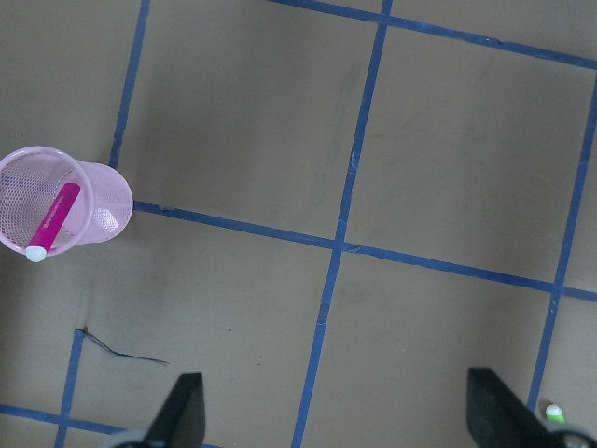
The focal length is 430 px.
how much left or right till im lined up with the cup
I'd say 18.1 cm to the left.

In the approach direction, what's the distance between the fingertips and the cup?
About 19.6 cm along the axis.

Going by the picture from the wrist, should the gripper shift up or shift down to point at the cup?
Needs to go up.

